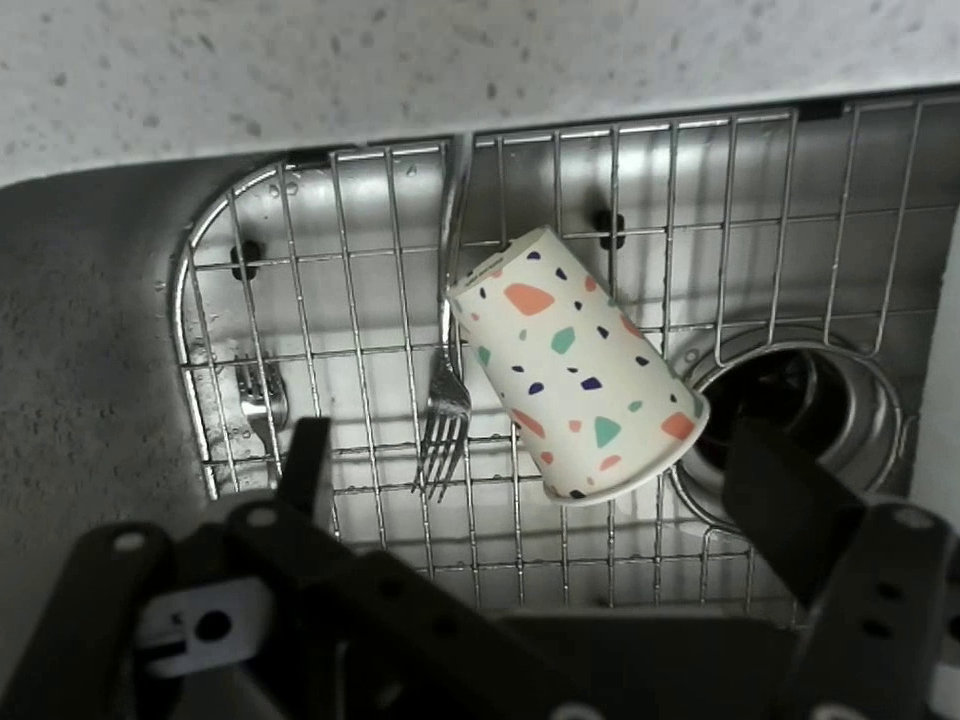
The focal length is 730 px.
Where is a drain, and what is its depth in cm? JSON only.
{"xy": [784, 399], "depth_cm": 46.9}
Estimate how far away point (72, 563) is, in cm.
10.2
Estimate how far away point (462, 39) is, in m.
0.137
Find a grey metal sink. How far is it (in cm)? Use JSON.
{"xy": [12, 399], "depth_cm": 28.5}
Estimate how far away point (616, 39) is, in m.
0.135
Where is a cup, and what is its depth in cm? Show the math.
Pixel: (577, 369)
Opposite edges: (507, 412), (633, 324)
Apparent size = √((633 − 507)² + (412 − 324)²) = 154 px
True size ≈ 6.7 cm
Depth = focal length × true size ÷ apparent size = 730 × 6.7 ÷ 154 = 31.8 cm
